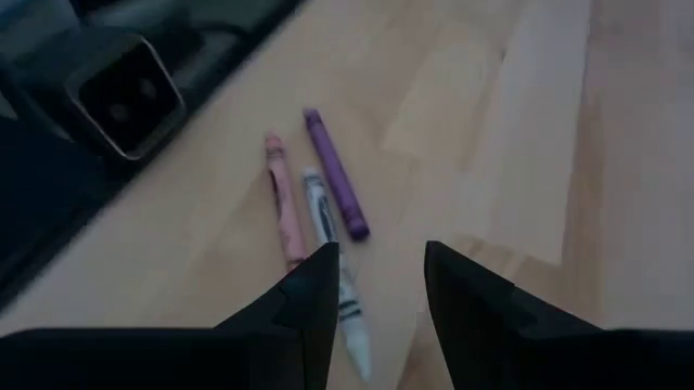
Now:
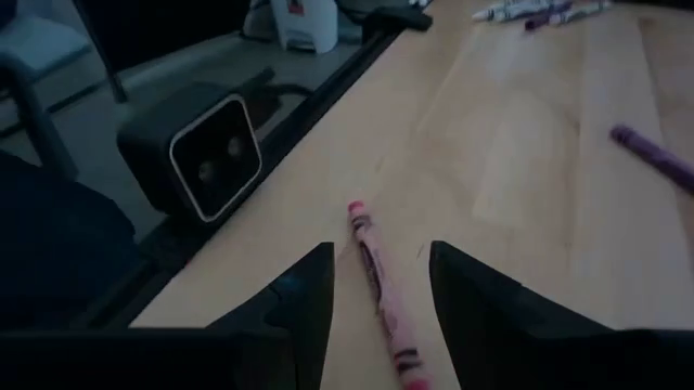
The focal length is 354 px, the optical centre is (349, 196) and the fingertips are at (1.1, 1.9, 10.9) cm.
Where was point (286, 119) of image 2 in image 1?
[217, 59]
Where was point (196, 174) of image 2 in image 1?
[109, 115]
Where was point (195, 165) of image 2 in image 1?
[107, 107]
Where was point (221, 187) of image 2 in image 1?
[141, 128]
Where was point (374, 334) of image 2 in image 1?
[275, 246]
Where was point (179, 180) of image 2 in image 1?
[91, 121]
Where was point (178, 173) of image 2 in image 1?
[88, 115]
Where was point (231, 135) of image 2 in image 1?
[142, 78]
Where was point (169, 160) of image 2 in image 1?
[76, 103]
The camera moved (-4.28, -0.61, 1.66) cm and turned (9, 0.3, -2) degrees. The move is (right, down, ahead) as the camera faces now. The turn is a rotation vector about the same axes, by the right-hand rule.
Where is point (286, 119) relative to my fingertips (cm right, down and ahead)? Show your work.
In image 1: (217, 59)
Lens distortion: small
With the camera's turn undone = (217, 59) rotated by (-9, -0.3, 2) degrees = (225, 115)
Disparity in x = 225 - 286 = -61 px
Pixels from centre = 225 - 349 = -124 px
Depth = (focal length · move right - pixels from centre · move ahead) / disparity = (354 · (-4.28) - (-124) · 1.66) / (-61) = (-1515.12 - (-205.84)) / (-61) = -1309.28 / (-61) = 21.5 cm
Right of the camera = (x - centre x) · depth / focal length = (286 - 349) · 21.5 / 354 = -3.8 cm
Down from the camera = (y - centre y) · depth / focal length = (119 - 196) · 21.5 / 354 = -4.7 cm
Offset = (right, down, depth) - fingertips = (-3.8, -4.7, 21.5) - (1.1, 1.9, 10.9) = (-4.9, -6.6, 10.6) cm
Between the fingers? no
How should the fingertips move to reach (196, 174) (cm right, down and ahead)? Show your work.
In image 1: (109, 115)
Lens distortion: small
With the camera's turn undone = (109, 115) rotated by (-9, -0.3, 2) degrees = (114, 164)
Disparity in x = 114 - 196 = -82 px
Pixels from centre = 114 - 349 = -235 px
Depth = (focal length · move right - pixels from centre · move ahead) / disparity = (354 · (-4.28) - (-235) · 1.66) / (-82) = (-1515.12 - (-390.1)) / (-82) = -1125.02 / (-82) = 13.7 cm
Right of the camera = (x - centre x) · depth / focal length = (196 - 349) · 13.7 / 354 = -5.9 cm
Down from the camera = (y - centre y) · depth / focal length = (174 - 196) · 13.7 / 354 = -0.9 cm
Offset = (right, down, depth) - fingertips = (-5.9, -0.9, 13.7) - (1.1, 1.9, 10.9) = (-7.0, -2.8, 2.8) cm
Between the fingers? no
